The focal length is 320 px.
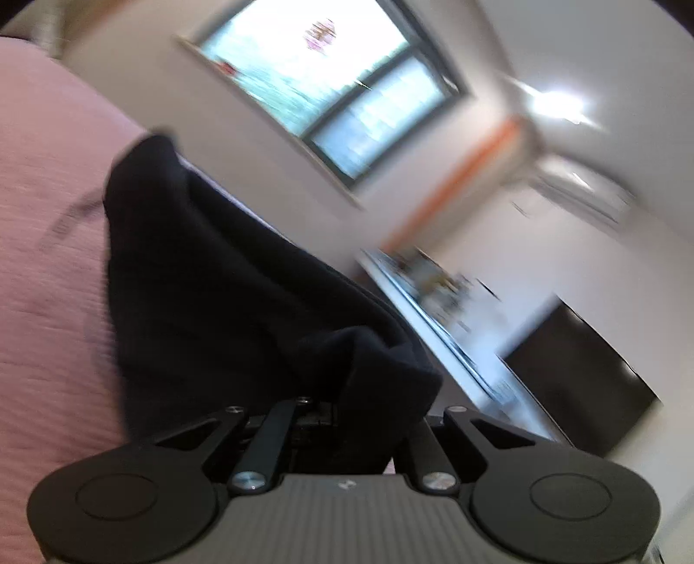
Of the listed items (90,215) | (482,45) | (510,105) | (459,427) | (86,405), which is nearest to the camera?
(459,427)

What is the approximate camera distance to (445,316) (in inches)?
82.49

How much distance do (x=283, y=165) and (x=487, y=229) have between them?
1519mm

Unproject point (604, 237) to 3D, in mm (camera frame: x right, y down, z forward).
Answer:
(1709, -424, 1593)

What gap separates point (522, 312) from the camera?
177.7cm

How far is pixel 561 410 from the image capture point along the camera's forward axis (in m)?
1.353

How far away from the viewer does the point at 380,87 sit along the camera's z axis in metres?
1.808

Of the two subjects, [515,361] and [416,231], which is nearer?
[515,361]

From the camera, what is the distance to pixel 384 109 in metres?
1.917

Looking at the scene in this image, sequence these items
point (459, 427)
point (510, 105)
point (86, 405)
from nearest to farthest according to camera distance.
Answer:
point (459, 427), point (86, 405), point (510, 105)

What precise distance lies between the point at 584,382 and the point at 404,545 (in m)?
1.847

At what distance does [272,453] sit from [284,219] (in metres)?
2.087

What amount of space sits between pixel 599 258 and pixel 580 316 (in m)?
0.450

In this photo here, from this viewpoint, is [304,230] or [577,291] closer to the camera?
[577,291]

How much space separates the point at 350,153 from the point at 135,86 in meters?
1.460

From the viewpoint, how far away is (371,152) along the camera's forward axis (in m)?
2.089

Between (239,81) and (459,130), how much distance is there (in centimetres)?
157.1

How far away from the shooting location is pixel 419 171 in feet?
7.192

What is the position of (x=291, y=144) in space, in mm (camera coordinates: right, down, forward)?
(-334, -943, 1758)

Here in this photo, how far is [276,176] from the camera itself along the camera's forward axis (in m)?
1.843

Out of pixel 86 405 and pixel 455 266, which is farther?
pixel 455 266

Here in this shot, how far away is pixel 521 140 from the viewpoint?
2.113 m

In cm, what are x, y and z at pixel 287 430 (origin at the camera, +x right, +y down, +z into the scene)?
(-1.6, 3.5, 8.3)
